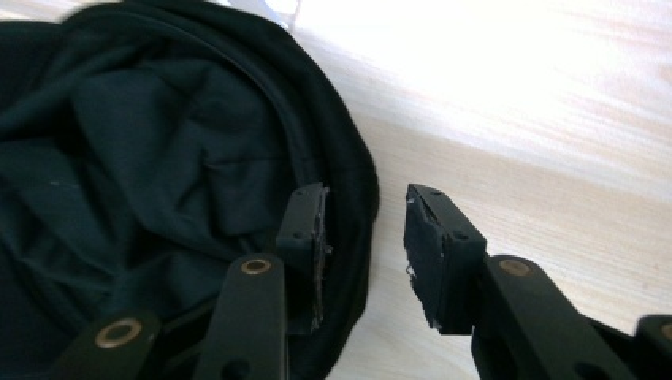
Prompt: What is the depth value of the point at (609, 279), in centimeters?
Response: 18.9 centimetres.

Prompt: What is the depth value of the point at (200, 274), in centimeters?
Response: 17.5 centimetres.

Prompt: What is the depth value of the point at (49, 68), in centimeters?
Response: 18.0 centimetres.

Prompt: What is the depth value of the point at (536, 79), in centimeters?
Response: 19.0 centimetres.

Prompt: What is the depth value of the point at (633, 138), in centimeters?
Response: 18.4 centimetres.

